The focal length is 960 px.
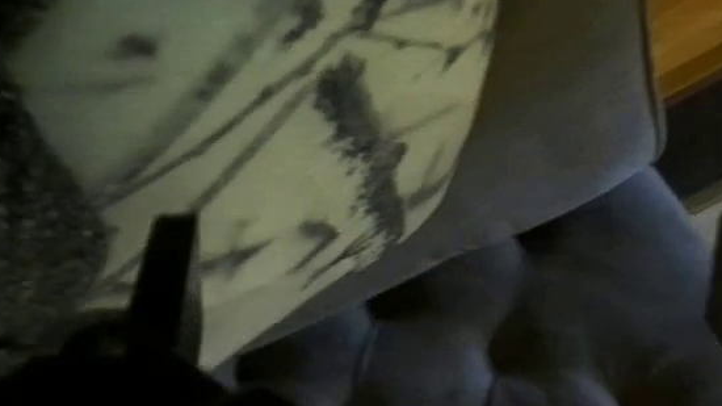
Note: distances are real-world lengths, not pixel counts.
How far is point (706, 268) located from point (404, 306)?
0.911 feet

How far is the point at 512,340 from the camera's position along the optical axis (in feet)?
3.039

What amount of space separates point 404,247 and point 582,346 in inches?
7.45

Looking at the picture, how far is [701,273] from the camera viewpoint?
0.898 m

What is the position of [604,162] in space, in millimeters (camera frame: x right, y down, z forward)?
(215, -37, 876)

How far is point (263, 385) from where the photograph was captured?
966mm

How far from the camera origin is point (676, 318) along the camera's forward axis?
2.888 feet

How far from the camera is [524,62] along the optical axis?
0.705 meters

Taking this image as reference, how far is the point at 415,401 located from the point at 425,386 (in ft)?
0.054

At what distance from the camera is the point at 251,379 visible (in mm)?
972

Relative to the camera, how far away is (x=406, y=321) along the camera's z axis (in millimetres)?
956

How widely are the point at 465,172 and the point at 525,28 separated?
15.4 cm

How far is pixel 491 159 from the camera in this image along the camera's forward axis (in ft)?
2.599

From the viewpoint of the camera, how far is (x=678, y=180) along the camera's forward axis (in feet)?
6.421

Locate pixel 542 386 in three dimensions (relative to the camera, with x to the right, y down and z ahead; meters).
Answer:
(0.162, 0.164, 0.901)

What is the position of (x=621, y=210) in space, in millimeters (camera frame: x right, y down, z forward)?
(246, 6, 942)
